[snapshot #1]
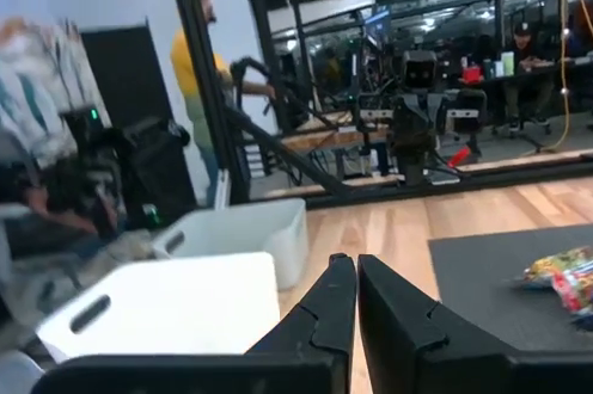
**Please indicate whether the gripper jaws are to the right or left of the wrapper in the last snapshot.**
left

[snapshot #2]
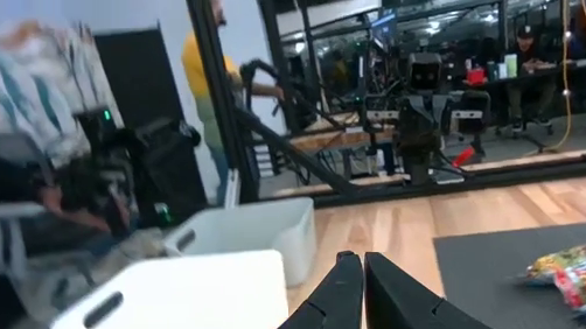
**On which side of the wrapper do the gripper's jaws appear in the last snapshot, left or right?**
left

